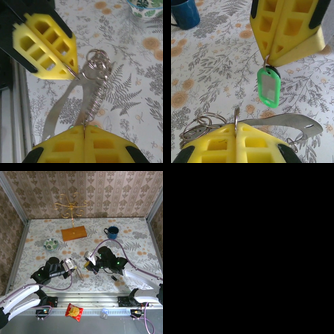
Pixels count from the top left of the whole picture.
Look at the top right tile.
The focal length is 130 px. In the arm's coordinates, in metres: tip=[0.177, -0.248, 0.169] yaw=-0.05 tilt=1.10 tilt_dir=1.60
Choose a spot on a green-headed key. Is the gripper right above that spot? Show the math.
Green-headed key: at (268, 85)
Spot straight below the gripper: (250, 158)
Offset right in the picture ≈ 0.029 m
Offset up in the picture ≈ 0.039 m
Picture right, in the arm's axes = (cos(yaw), sin(yaw)) = (cos(-0.05), sin(-0.05)) = (0.999, -0.050)
Picture up, in the arm's axes = (-sin(yaw), cos(yaw)) = (0.050, 0.999)
Move = offset right × picture right + offset up × picture up = 0.029 × (0.999, -0.050) + 0.039 × (0.050, 0.999) = (0.031, 0.038) m
Goal = tip + move = (0.177, -0.248) + (0.031, 0.038) = (0.208, -0.210) m
Length of the move = √(0.031² + 0.038²) = 0.049 m
Lined up (within 0.02 m)? 0.049 ≥ 0.02, so no
